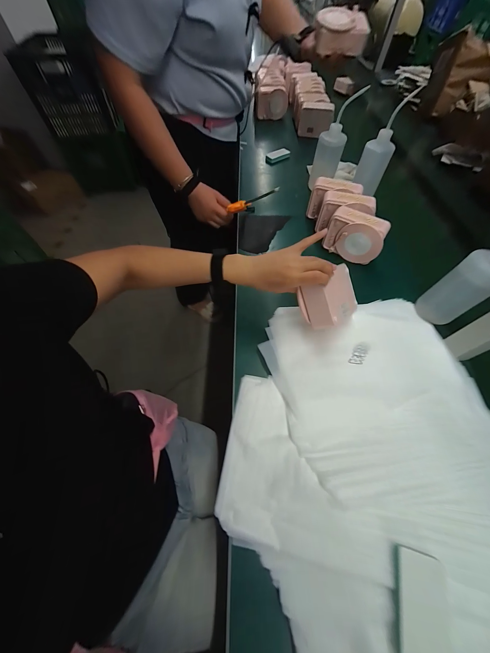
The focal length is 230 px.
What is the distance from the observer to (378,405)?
1.237 feet

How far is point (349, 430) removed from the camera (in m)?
0.352

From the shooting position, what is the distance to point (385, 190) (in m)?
1.110

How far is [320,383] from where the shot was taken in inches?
15.94

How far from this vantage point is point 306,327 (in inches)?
18.22

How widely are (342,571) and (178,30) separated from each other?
2.952 ft

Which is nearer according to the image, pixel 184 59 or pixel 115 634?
pixel 115 634

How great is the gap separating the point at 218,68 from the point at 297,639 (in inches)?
38.53

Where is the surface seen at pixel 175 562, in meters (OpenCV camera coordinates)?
(-0.114, 0.386, 0.373)

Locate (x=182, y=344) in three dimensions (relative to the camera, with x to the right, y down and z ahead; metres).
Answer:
(-0.260, 0.073, 0.942)

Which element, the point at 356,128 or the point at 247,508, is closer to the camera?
the point at 247,508

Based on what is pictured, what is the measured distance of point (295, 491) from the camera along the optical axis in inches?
12.12

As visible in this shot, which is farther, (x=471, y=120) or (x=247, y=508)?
(x=471, y=120)

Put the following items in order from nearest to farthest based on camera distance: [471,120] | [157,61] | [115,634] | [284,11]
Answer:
1. [115,634]
2. [157,61]
3. [284,11]
4. [471,120]

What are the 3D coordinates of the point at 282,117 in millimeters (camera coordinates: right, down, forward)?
(166, -930, 1012)

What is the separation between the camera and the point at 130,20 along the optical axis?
0.412 meters

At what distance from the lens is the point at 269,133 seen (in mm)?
1013

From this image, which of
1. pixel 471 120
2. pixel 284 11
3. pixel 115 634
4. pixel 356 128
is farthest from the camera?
pixel 356 128

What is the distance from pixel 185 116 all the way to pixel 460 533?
0.926m

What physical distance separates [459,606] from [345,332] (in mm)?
355

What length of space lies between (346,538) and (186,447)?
303 mm

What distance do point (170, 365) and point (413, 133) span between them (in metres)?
1.470

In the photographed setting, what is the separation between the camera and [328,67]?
4.091ft
